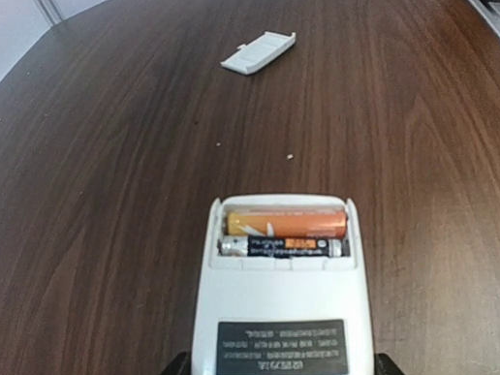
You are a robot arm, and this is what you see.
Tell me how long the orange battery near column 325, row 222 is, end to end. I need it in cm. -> 4.3
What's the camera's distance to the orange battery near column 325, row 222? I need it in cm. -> 11.5
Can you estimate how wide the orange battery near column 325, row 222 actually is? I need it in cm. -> 1.1
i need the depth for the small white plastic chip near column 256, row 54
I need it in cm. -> 21.5
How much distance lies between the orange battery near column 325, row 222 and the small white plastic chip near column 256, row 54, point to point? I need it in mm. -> 153
